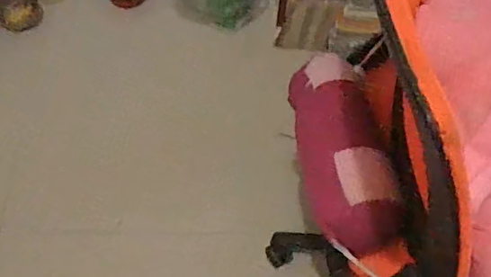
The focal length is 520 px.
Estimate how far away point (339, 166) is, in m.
0.631
